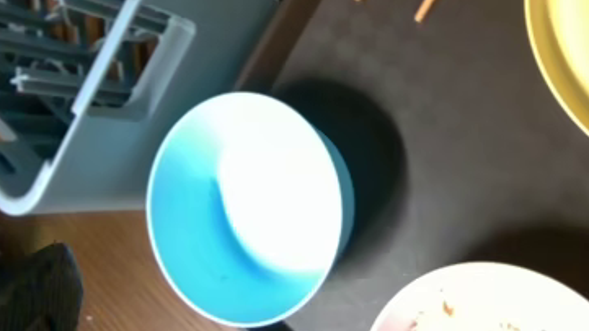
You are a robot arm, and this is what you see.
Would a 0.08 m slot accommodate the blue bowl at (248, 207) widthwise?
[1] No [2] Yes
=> [1]
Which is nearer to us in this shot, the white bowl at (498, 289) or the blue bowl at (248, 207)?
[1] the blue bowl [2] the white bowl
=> [2]
